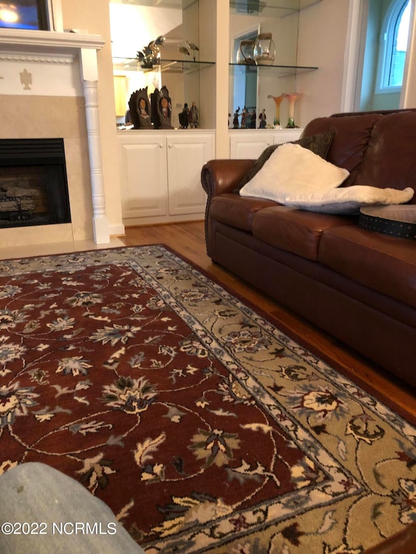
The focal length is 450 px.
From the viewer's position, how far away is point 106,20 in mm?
3543

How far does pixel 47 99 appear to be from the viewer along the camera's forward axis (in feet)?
11.3

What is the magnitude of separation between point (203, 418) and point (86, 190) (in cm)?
279

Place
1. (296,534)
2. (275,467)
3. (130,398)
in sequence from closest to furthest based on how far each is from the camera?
1. (296,534)
2. (275,467)
3. (130,398)

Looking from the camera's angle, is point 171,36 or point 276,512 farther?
point 171,36

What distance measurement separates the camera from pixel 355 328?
5.70 feet

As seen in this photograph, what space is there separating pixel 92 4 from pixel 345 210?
2.77 meters

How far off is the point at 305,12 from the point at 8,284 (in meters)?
4.20

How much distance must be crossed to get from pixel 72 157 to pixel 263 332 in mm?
2422

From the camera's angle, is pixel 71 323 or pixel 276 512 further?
pixel 71 323

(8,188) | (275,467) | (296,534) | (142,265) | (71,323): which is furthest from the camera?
(8,188)

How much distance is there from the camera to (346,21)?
4.26m

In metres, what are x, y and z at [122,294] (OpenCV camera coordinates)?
(-0.47, 0.10, 2.48)

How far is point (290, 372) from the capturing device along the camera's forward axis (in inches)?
65.9

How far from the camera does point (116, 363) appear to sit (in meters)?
1.74

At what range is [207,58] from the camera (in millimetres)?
4445

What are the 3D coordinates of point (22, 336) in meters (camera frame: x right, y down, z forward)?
(-0.81, 0.26, 1.97)

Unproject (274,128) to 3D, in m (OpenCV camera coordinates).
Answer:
(0.69, -1.53, 4.65)

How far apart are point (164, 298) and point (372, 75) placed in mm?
3420

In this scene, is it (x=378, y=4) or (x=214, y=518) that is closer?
(x=214, y=518)

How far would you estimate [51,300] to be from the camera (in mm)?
2391

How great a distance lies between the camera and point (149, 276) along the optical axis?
279 centimetres

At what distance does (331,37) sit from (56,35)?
8.96 ft
